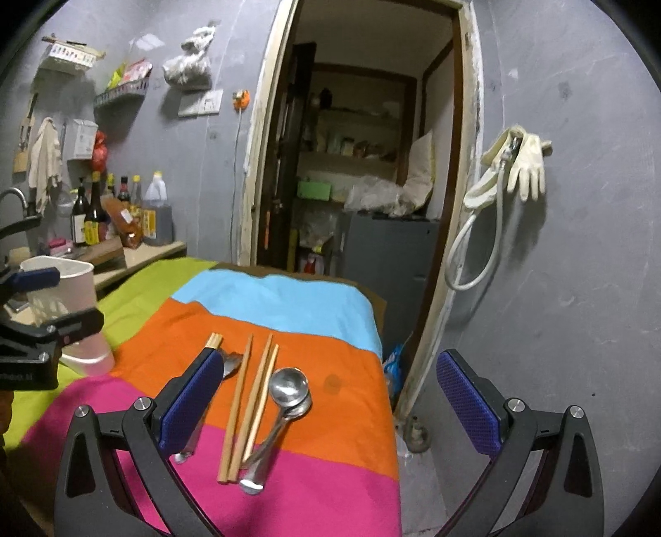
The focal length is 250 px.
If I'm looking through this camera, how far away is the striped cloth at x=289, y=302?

17.5 in

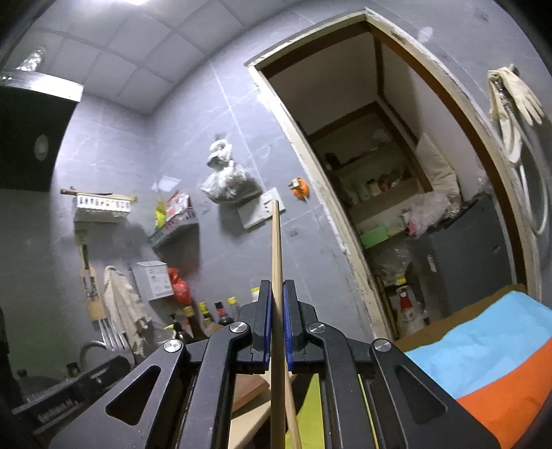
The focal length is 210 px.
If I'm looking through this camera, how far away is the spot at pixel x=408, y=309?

50.4 in

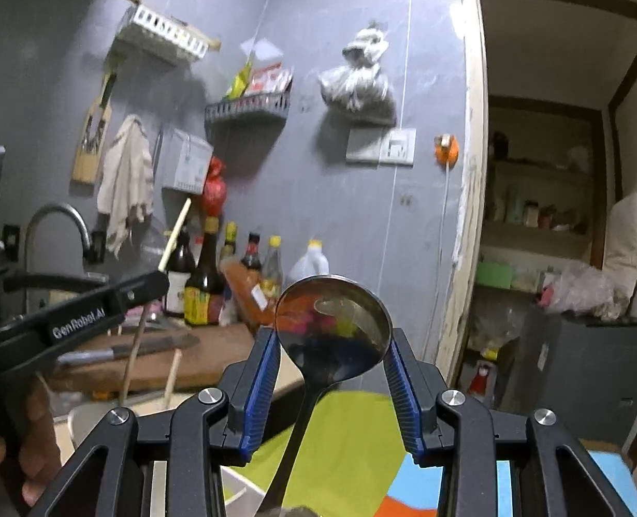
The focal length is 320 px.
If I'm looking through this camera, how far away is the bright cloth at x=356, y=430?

15.0 in

